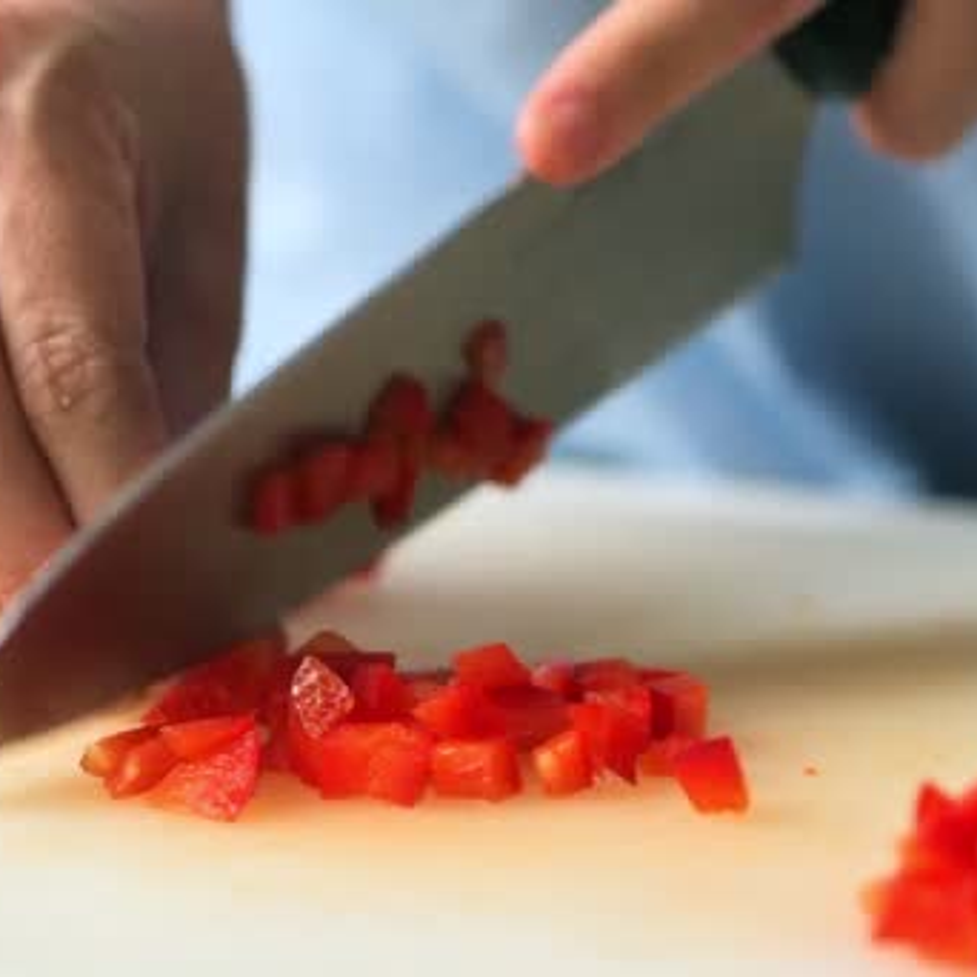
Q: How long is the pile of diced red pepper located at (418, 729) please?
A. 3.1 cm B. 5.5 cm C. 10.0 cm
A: C
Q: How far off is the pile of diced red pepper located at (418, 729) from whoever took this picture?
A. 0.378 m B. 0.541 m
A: B
